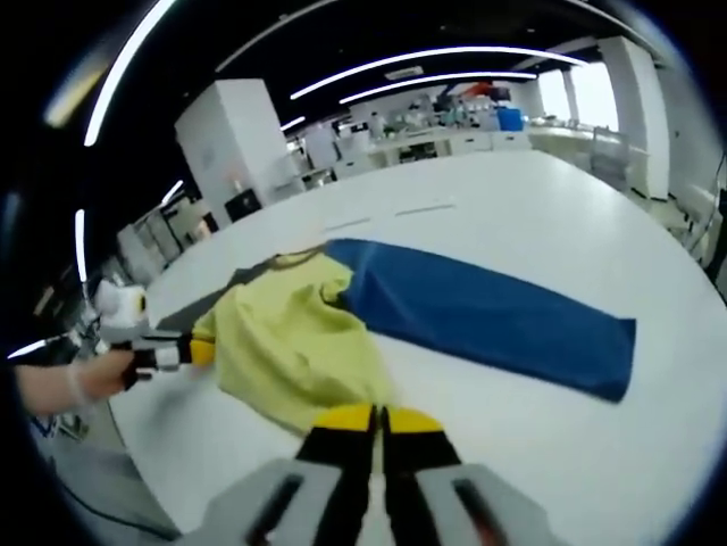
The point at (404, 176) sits 70.9 centimeters from the camera.
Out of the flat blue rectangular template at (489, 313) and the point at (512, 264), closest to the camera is the flat blue rectangular template at (489, 313).
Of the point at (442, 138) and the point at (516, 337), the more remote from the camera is the point at (442, 138).
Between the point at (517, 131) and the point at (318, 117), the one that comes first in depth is the point at (517, 131).
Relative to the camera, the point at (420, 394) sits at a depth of 16.3 centimeters.
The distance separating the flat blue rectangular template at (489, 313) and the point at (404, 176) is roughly 64.5 centimeters.
